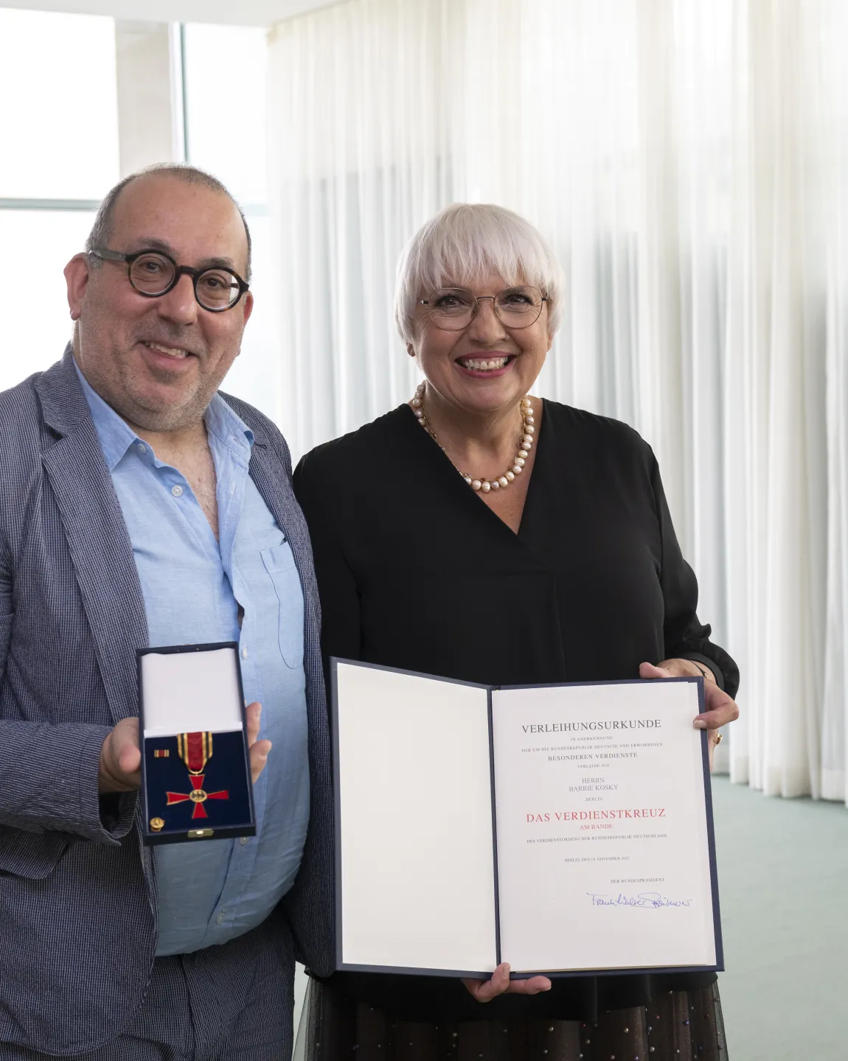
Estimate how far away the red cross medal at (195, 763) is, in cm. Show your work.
Edges: (197, 732), (197, 818)
True size ~ 8.8 cm
Apparent size = 818 - 732 = 86 px
Focal length ~ 1090 px
Depth = focal length * true size / apparent size = 1090 * 8.8 / 86 = 111.5 cm
